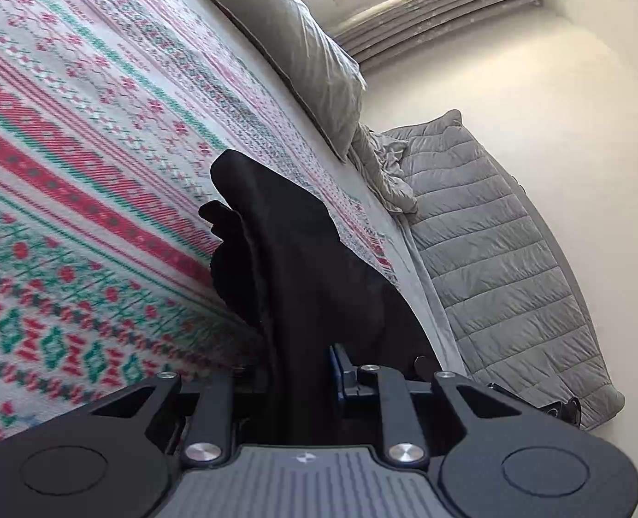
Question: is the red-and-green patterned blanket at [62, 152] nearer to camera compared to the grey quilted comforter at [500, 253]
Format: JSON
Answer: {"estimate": true}

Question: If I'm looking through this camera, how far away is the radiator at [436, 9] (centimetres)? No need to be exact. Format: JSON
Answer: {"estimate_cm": 193}

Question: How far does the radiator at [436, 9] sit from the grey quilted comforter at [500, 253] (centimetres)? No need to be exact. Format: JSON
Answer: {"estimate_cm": 192}

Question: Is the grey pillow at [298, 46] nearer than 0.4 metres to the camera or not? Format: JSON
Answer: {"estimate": false}

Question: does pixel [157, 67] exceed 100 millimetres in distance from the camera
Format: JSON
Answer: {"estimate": true}

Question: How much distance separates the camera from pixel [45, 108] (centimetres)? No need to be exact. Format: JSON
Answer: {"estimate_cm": 12}

